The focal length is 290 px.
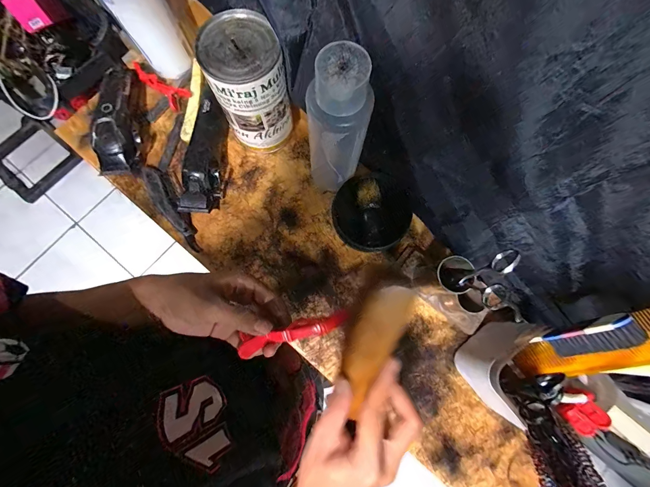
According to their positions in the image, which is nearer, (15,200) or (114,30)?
(114,30)

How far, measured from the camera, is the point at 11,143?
54.20 inches

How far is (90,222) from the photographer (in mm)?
1342

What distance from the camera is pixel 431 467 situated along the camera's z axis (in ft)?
1.118

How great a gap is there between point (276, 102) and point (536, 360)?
0.399m

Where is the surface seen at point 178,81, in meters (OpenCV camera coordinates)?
(-0.223, -0.246, 0.439)

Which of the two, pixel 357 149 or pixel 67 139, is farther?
pixel 67 139

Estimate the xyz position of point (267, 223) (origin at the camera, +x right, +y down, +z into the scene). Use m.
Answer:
(-0.080, -0.028, 0.402)

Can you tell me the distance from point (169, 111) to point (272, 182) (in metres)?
0.189

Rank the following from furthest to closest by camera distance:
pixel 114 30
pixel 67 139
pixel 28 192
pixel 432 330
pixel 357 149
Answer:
pixel 28 192, pixel 114 30, pixel 67 139, pixel 432 330, pixel 357 149

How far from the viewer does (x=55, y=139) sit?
4.442 ft

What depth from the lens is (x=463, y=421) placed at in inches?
13.98

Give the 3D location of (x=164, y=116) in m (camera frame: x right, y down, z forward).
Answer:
(-0.238, -0.188, 0.428)

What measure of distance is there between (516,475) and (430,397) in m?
0.126

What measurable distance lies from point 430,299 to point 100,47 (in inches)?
39.43

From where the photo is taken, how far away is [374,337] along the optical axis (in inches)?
9.10

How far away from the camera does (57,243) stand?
51.40 inches

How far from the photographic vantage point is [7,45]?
756 mm

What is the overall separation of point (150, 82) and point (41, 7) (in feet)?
2.120

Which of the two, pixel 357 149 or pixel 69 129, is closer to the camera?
pixel 357 149

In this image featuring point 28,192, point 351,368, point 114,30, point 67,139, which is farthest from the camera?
point 28,192

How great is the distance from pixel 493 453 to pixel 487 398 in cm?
6.2

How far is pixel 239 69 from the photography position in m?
0.293
